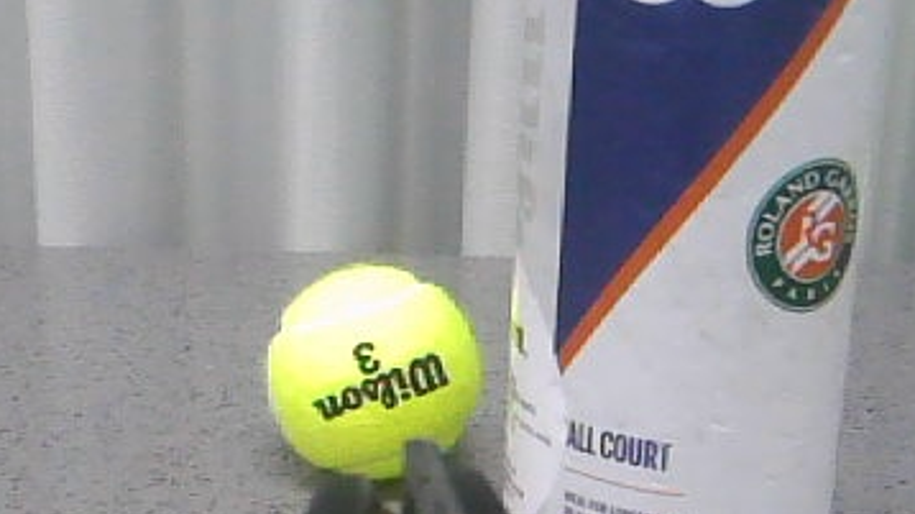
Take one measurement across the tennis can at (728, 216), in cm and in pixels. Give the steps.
Actual size ≈ 6.8 cm
Opposite edges: (520, 204), (859, 224)
Size in the image = √((859 - 520)² + (224 - 204)²) = 340 px
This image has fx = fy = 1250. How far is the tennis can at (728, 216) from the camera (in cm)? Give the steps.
Depth = focal length × actual size / size in the image = 1250 × 6.8 / 340 = 25.0 cm
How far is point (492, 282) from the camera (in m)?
0.63
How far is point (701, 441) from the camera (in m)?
0.25
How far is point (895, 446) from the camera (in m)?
0.44
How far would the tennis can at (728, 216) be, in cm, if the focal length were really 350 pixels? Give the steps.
Depth = focal length × actual size / size in the image = 350 × 6.8 / 340 = 7.0 cm
